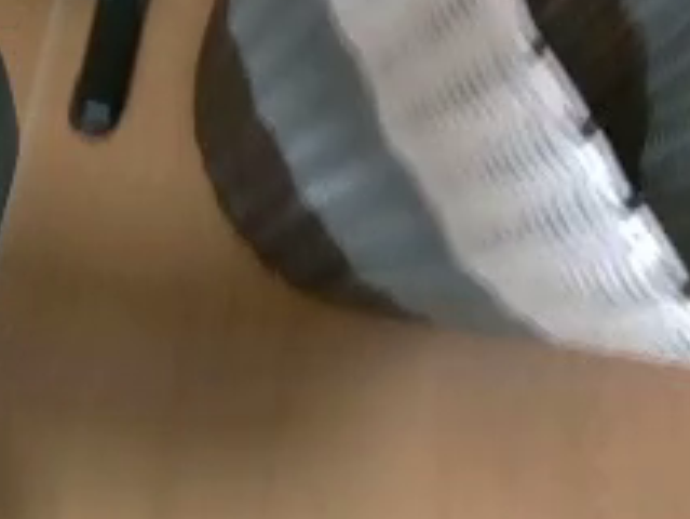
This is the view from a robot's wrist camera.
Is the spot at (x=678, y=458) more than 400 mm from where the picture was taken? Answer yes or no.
yes
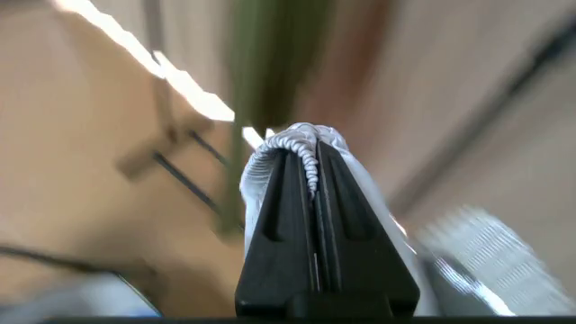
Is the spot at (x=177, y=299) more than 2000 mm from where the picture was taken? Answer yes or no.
no
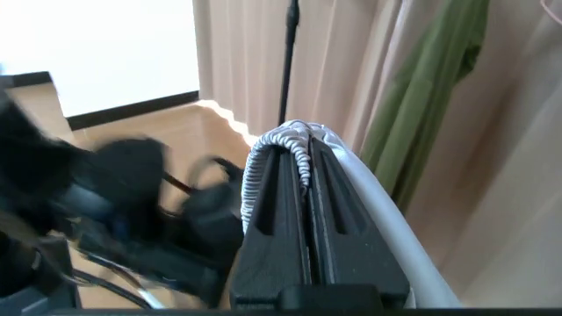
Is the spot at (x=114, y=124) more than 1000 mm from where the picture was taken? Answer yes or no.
yes
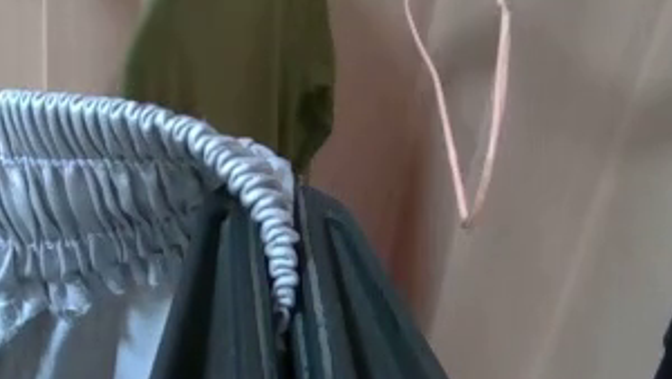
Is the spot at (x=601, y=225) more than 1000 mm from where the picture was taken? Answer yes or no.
no
